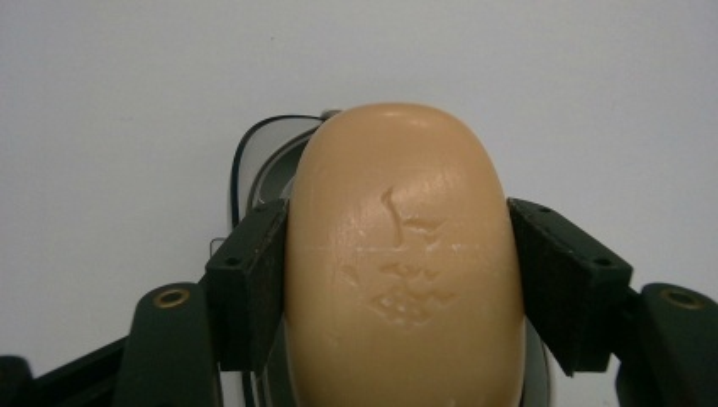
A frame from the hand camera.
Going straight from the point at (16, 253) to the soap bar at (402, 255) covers 183 mm.
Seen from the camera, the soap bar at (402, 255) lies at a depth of 77 mm.
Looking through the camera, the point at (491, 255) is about 80 mm away.
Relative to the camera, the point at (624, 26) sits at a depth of 252 mm.
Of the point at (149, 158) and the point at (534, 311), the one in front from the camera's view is the point at (534, 311).
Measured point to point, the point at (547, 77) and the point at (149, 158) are 234 mm apart.
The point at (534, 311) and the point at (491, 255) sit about 17 mm from each other.
